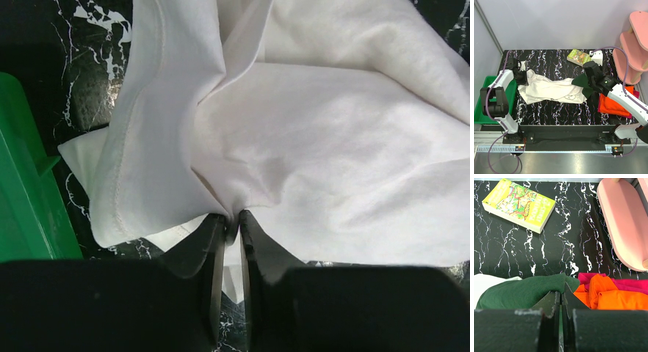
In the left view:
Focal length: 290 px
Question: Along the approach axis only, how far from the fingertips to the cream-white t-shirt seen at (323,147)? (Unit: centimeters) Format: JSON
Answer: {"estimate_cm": 5.1}

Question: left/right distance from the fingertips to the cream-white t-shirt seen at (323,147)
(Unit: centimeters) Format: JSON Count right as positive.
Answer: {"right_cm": 5.7}

